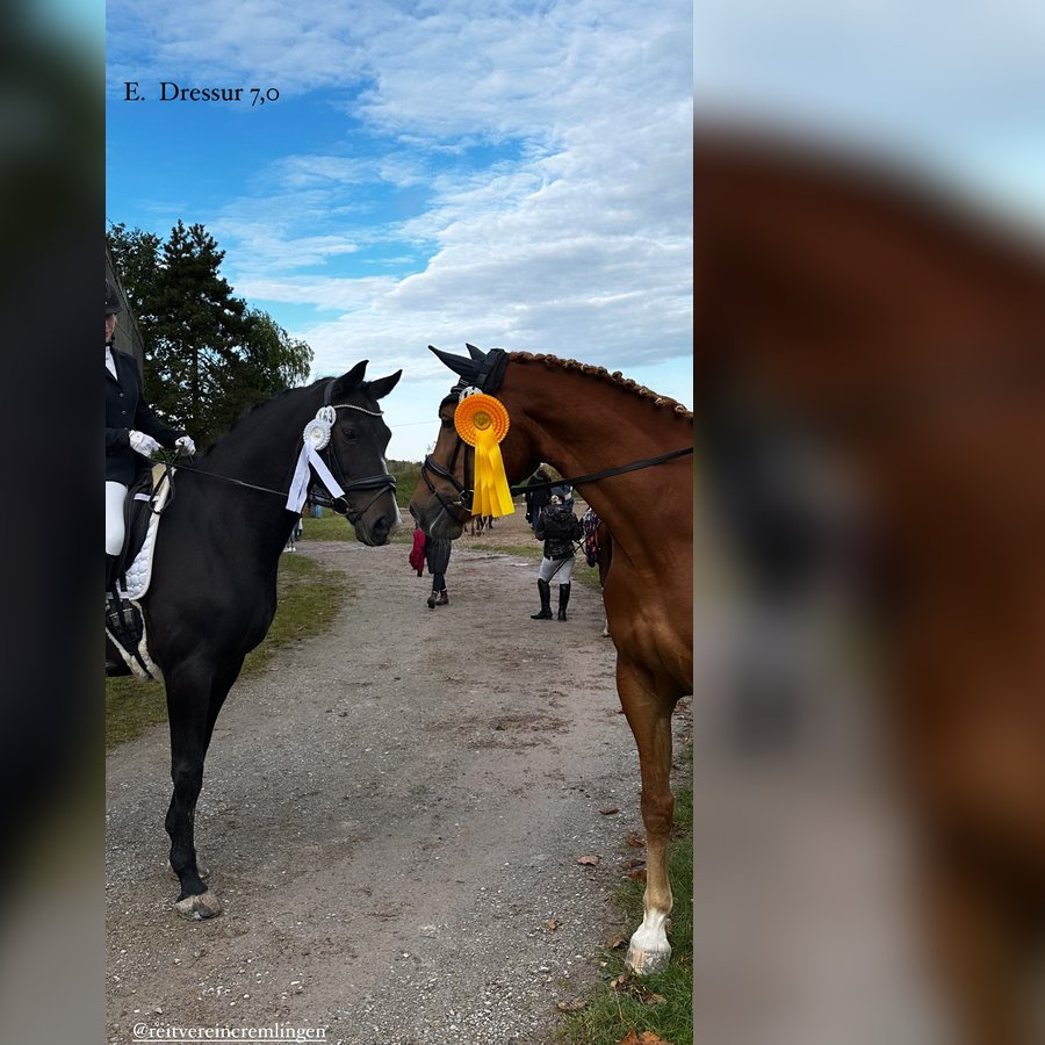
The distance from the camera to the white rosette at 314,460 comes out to 3.0 metres.
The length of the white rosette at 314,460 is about 0.4 metres.
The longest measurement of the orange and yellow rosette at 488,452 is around 0.3 metres.
